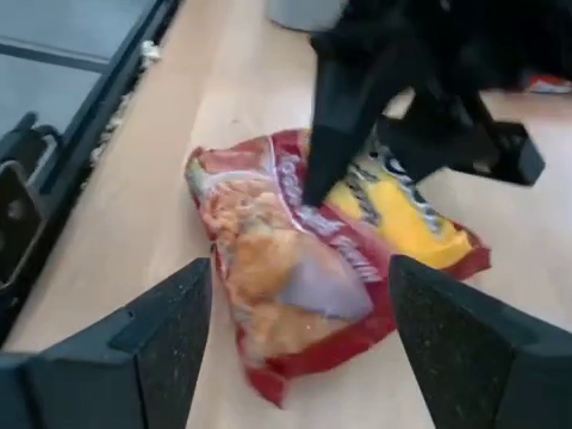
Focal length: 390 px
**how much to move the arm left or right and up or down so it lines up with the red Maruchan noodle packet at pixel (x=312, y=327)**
Right 0.8 cm and down 3.7 cm

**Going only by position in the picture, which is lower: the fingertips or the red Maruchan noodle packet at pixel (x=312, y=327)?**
The red Maruchan noodle packet at pixel (x=312, y=327)

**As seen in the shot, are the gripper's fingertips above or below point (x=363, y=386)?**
Above

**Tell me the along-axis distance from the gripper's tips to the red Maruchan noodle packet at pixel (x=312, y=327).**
2.8 cm

